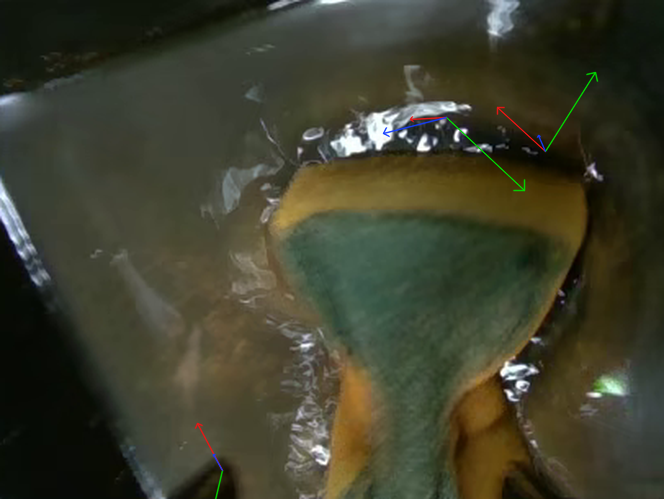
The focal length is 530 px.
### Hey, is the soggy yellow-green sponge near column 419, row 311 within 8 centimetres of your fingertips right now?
Yes

